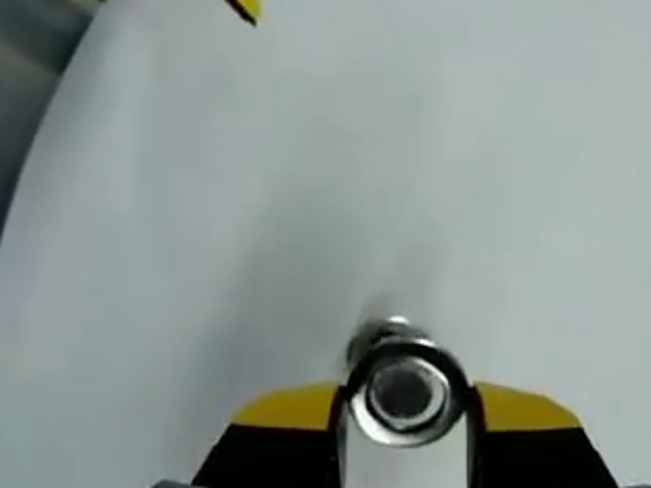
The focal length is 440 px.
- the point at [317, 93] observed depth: 7.9 inches
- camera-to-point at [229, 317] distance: 7.9 inches
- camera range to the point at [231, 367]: 7.8 inches
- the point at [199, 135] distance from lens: 8.0 inches
